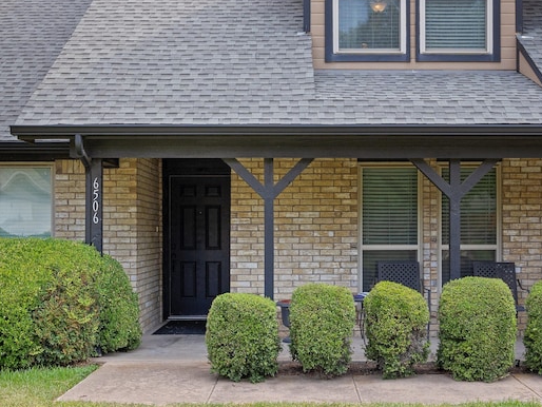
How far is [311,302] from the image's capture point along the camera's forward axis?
653 cm

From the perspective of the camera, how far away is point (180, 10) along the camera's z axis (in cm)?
955

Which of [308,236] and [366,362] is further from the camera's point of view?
[308,236]

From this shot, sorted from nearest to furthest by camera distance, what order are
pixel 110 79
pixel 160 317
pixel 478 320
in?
1. pixel 478 320
2. pixel 110 79
3. pixel 160 317

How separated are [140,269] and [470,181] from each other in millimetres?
4203

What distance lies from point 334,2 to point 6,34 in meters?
5.12

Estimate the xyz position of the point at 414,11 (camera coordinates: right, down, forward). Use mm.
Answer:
(1793, -2397, 8756)

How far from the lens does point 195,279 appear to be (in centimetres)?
1037

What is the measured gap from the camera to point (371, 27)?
881 centimetres

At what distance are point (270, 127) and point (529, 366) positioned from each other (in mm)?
3435

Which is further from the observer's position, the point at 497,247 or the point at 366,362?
the point at 497,247

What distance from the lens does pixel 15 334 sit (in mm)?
6647

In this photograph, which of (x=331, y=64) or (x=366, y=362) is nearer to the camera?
(x=366, y=362)

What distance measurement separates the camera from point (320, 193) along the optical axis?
8837 millimetres

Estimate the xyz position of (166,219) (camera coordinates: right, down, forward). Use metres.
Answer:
(-1.52, 0.24, 10.20)

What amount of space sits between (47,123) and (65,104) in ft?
1.43

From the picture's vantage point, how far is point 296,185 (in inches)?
348

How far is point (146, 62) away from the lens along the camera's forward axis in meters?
8.44

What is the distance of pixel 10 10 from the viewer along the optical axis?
1126cm

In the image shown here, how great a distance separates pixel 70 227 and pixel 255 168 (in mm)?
2446

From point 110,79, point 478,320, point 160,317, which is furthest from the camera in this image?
point 160,317

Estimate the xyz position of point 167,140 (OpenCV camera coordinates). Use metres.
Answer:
(-1.10, -0.67, 7.47)

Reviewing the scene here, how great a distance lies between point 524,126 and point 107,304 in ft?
15.4
